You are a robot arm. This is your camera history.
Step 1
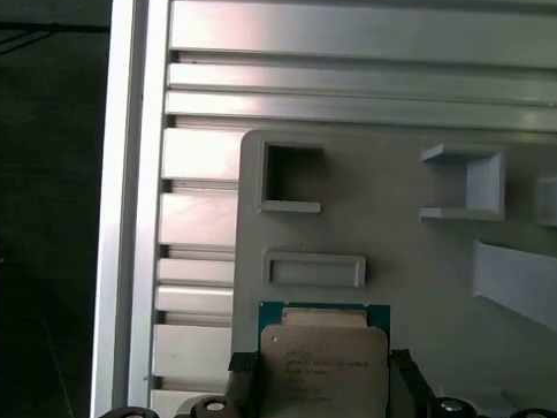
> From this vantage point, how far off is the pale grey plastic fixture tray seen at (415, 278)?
268 millimetres
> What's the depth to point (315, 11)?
276 millimetres
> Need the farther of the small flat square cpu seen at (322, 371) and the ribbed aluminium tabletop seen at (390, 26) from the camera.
The ribbed aluminium tabletop
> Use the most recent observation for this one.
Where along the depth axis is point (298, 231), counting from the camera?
271 millimetres
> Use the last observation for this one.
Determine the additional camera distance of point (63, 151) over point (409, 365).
1011 millimetres
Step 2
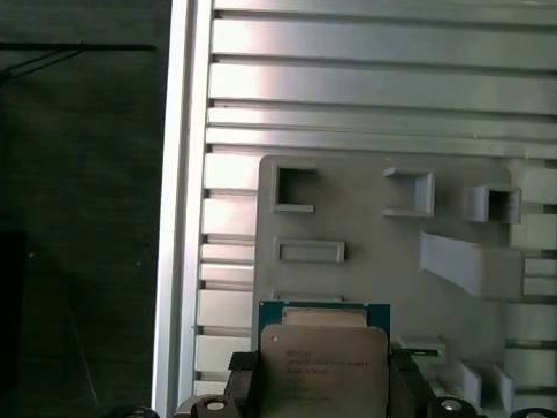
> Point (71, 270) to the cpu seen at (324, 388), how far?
1269 millimetres
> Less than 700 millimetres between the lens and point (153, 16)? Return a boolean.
False
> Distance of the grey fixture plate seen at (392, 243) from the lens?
391 millimetres
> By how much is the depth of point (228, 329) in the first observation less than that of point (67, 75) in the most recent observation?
1001 millimetres
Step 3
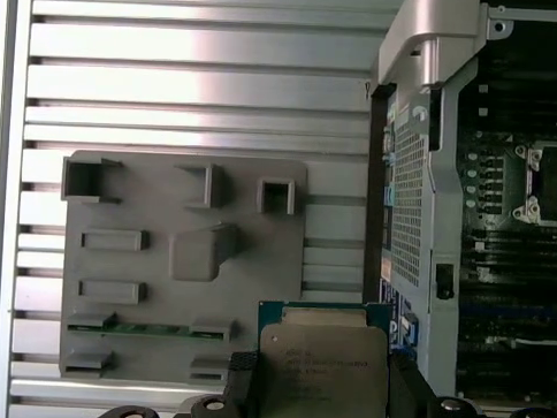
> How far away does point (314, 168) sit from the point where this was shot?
424 millimetres
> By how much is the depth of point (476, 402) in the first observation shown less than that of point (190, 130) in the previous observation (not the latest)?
150 millimetres
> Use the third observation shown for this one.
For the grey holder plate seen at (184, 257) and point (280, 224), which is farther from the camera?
Point (280, 224)
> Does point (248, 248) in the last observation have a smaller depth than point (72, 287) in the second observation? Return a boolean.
True
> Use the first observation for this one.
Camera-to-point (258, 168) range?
233 millimetres
